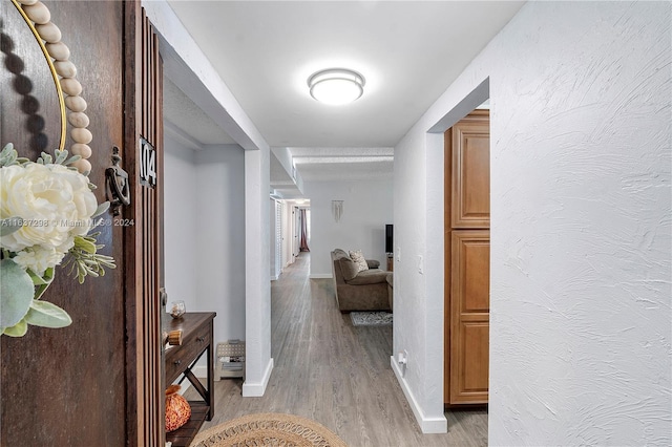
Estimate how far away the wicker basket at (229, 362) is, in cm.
296.9
